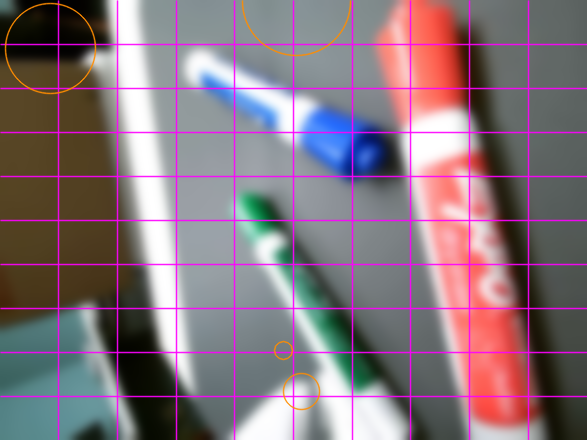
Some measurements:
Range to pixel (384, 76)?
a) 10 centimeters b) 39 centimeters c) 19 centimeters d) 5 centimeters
a) 10 centimeters
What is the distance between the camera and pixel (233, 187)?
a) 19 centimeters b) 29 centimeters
a) 19 centimeters
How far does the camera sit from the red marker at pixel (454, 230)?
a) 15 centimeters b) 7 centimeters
b) 7 centimeters
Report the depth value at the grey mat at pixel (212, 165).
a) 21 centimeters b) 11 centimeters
a) 21 centimeters
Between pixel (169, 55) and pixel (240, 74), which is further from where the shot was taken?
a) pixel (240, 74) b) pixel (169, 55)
b) pixel (169, 55)
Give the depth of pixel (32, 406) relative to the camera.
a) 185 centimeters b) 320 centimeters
b) 320 centimeters
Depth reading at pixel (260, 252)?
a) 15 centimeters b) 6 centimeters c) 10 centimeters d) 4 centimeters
a) 15 centimeters
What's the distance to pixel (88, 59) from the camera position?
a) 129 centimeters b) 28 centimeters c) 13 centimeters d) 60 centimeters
d) 60 centimeters
